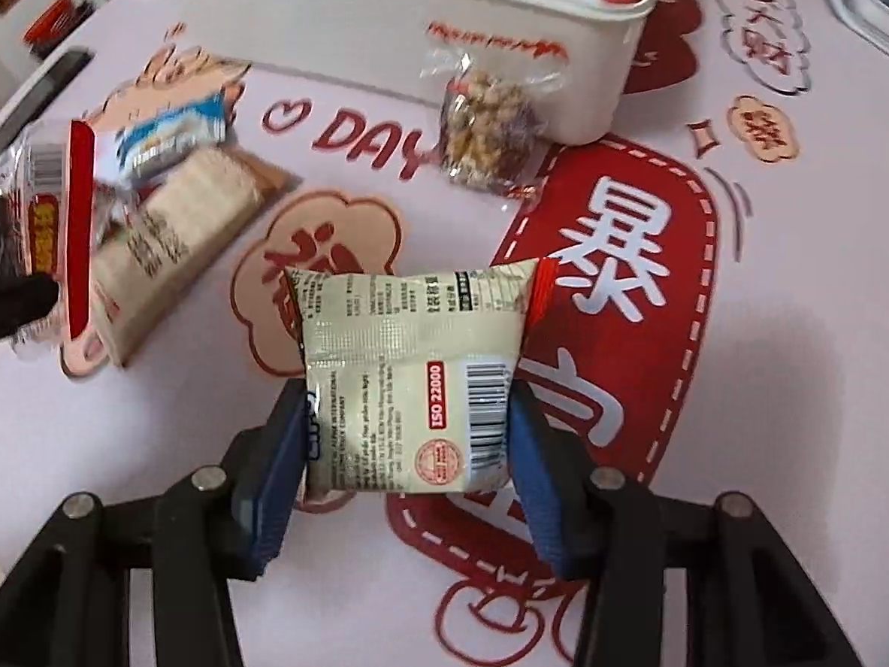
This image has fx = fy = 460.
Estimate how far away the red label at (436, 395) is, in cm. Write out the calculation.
Real span ≈ 1.7 cm
Endpoints: (436, 361), (437, 429)
Span in the image = √((437 - 436)² + (429 - 361)²) = 68 px
Depth = focal length × real span / span in the image = 460 × 1.7 / 68 = 11.5 cm
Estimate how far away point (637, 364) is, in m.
0.159
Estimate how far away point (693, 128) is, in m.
0.205
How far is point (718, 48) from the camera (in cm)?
23.4
